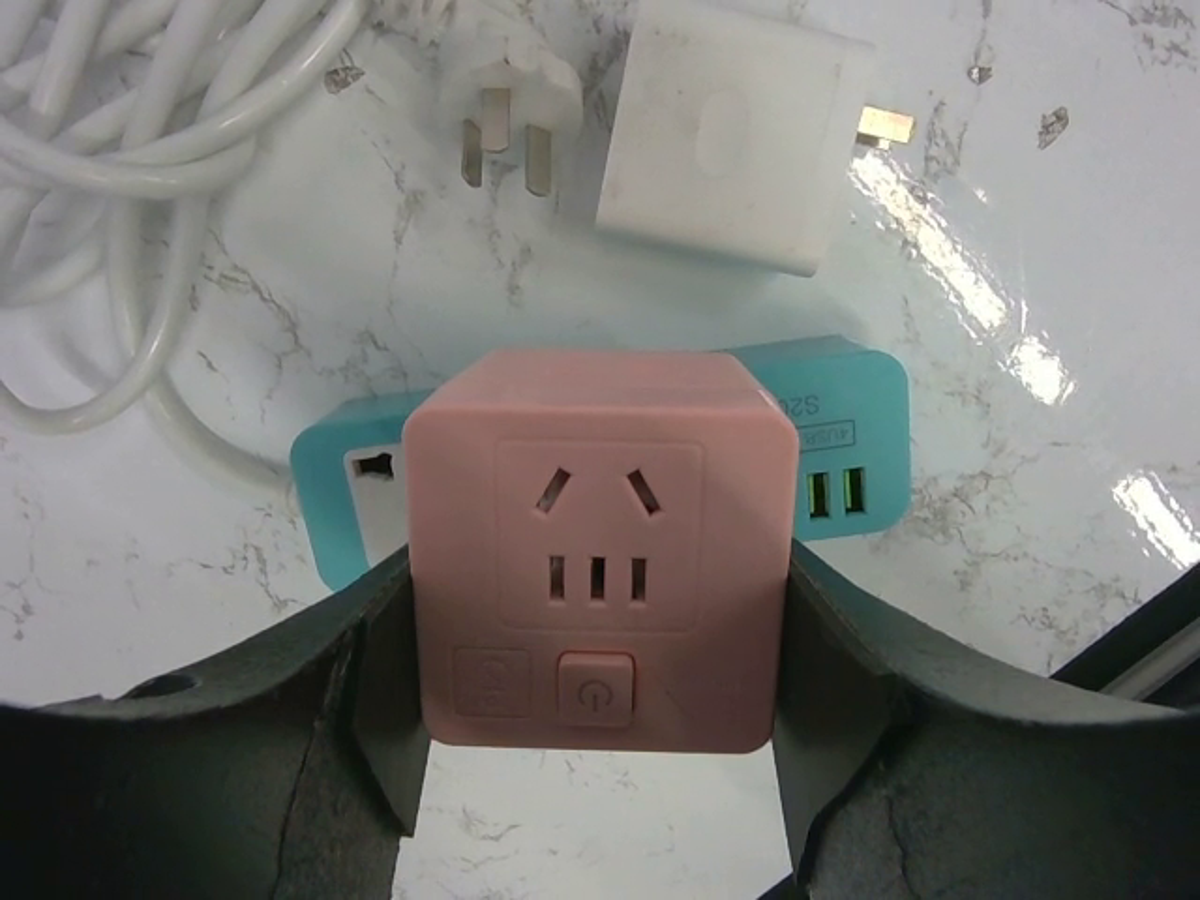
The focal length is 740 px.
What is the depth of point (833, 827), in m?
0.10
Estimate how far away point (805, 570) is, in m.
0.12
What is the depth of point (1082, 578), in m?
0.23
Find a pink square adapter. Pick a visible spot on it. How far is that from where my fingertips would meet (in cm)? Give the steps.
Where the fingertips would meet: pixel (602, 544), depth ≈ 14.9 cm
Pink square adapter: pixel (602, 497), depth ≈ 11.0 cm
Forward = object depth - fingertip depth = 11.0 - 14.9 = -3.9 cm
Right of the fingertips ≈ 0.0 cm
Down from the fingertips ≈ -1.2 cm
Distance = sqrt(forward^2 + right^2 + down^2) = sqrt((-3.9)^2 + 0.0^2 + (-1.2)^2) = 4.1 cm
